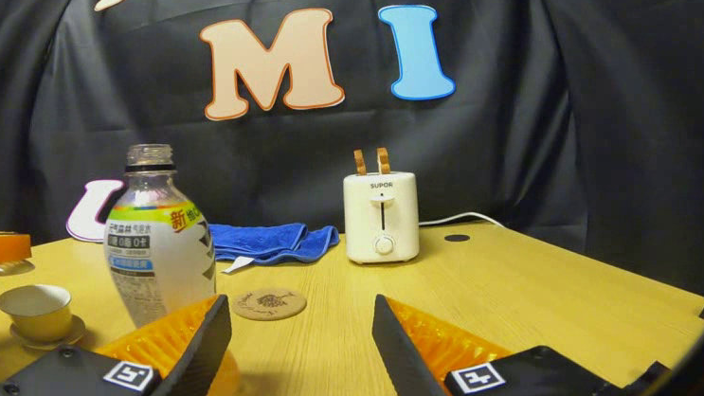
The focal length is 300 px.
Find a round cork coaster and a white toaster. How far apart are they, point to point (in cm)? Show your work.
Round cork coaster: pixel (272, 302), depth ≈ 36.6 cm
White toaster: pixel (377, 193), depth ≈ 47.7 cm
Difference in the image plane ≈ 22.2 cm
Depth difference = 47.7 - 36.6 = 11.1 cm
Straight-line distance = sqrt(difference in the image plane^2 + depth difference^2) = sqrt(22.2^2 + 11.1^2) = 24.8 cm
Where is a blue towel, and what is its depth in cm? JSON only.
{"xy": [272, 243], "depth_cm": 60.8}
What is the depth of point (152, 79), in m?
0.820
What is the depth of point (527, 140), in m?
0.606
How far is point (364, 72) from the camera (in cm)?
71.8
